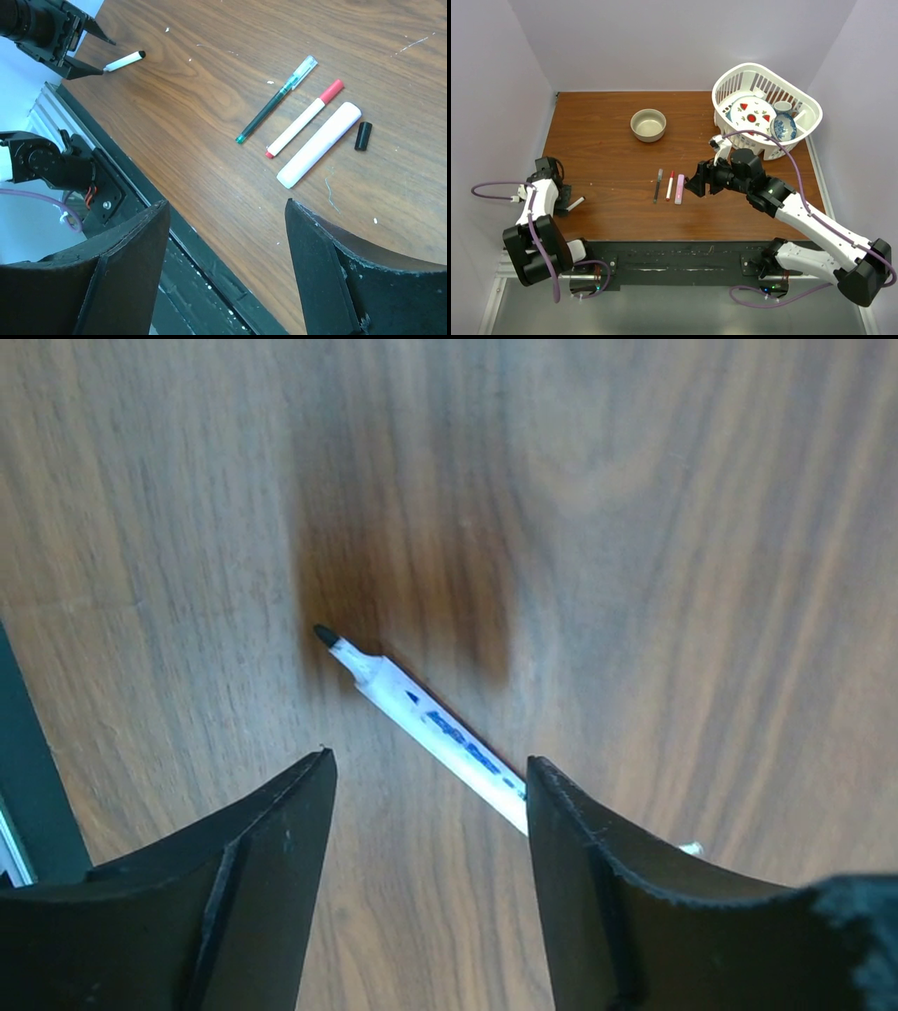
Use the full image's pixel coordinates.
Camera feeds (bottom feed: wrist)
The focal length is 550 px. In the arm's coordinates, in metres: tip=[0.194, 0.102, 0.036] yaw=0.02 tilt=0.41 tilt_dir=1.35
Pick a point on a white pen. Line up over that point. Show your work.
White pen: pixel (434, 731)
Going straight down, the gripper lands at: (422, 731)
Offset right in the image ≈ 0.003 m
Offset up in the image ≈ -0.001 m
Image right, in the arm's axes = (cos(yaw), sin(yaw)) = (cos(0.02), sin(0.02)) = (1.000, 0.020)
Image up, in the arm's axes = (-sin(yaw), cos(yaw)) = (-0.020, 1.000)
Move = offset right * image right + offset up * image up = 0.003 * (1.000, 0.020) + (-0.001) * (-0.020, 1.000) = (0.003, -0.001) m
Goal = tip + move = (0.194, 0.102) + (0.003, -0.001) = (0.197, 0.101) m
Distance to move = sqrt(0.003^2 + (-0.001)^2) = 0.003 m
Lined up before moving (within 0.02 m)? 0.003 < 0.02, so yes
